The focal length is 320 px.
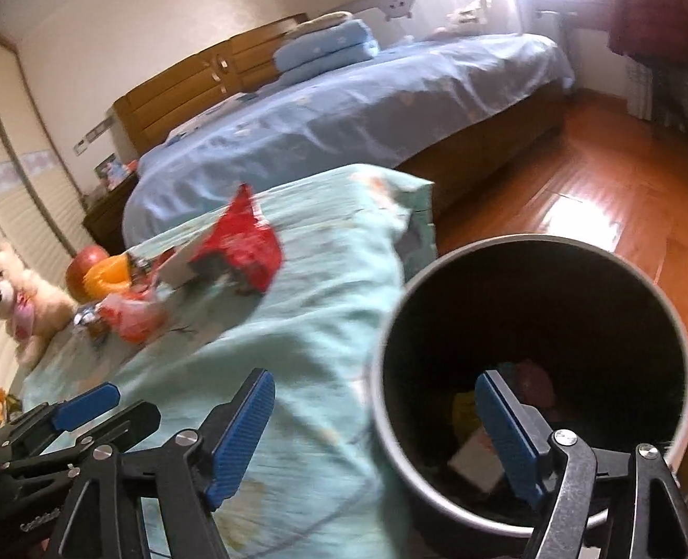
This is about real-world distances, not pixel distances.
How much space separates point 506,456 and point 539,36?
1615mm

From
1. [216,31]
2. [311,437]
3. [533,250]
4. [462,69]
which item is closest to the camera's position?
[311,437]

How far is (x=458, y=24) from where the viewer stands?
50.14 inches

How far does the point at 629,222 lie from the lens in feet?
2.316

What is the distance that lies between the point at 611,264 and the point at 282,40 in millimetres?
2859

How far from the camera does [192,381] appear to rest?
19.2 centimetres

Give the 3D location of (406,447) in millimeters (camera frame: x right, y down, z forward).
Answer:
(31, 86, 148)

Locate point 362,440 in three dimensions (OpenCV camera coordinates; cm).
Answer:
(0.8, 7.7, 14.1)

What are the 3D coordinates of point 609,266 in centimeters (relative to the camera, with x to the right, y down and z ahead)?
(18.4, -1.1, 16.8)

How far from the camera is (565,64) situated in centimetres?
95.2

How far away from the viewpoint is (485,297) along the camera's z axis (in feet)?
0.760

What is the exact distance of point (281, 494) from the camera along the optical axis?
0.119 meters

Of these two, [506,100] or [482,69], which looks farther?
[506,100]

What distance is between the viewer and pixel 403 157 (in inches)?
28.57

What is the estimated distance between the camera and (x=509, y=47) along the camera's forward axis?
0.834m

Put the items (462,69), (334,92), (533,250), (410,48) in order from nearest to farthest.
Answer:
1. (533,250)
2. (334,92)
3. (462,69)
4. (410,48)

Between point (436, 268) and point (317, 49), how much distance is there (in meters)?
1.639

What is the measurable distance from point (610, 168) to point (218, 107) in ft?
7.339

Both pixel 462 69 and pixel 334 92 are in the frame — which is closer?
pixel 334 92

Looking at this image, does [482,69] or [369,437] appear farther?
[482,69]

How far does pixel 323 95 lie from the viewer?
622 mm

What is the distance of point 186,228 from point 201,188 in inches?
5.97

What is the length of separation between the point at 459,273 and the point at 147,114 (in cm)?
252.0
